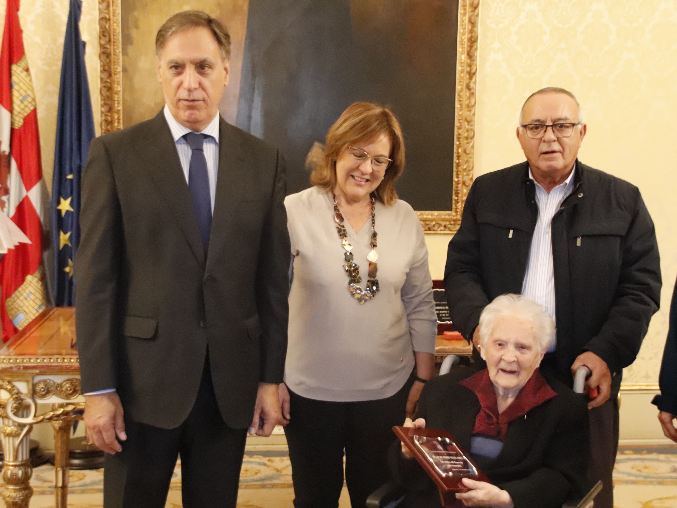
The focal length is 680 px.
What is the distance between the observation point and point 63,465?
3.07 metres

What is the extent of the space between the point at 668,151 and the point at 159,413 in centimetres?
386

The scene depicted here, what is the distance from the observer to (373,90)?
4.19 metres

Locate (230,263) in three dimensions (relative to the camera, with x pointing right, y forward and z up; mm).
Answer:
(-297, 1863, -25)

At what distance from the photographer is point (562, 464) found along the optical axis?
2.06 meters

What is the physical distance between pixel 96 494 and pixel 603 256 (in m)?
2.87

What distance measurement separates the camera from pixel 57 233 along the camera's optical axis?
12.5ft

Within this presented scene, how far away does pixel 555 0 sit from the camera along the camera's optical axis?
426cm

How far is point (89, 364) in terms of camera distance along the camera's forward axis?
1.77 meters

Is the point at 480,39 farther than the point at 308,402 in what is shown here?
Yes

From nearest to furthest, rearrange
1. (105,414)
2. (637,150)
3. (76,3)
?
(105,414), (76,3), (637,150)

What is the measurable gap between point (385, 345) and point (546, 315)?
0.57m

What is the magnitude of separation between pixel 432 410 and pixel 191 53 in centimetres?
133

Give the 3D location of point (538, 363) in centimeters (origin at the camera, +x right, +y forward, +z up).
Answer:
(63, 216, -35)

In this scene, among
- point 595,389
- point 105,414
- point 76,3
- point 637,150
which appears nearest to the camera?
point 105,414

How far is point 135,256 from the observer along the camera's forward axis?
182cm

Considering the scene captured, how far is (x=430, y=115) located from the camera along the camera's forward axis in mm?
4243

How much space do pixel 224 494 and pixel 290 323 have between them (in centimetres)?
72

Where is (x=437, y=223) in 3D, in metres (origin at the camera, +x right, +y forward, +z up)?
(0.63, 4.33, 0.19)

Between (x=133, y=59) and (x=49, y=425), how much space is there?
88.5 inches

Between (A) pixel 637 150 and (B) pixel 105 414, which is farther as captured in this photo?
(A) pixel 637 150

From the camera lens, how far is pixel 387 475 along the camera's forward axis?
2447mm

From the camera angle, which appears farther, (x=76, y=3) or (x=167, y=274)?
(x=76, y=3)
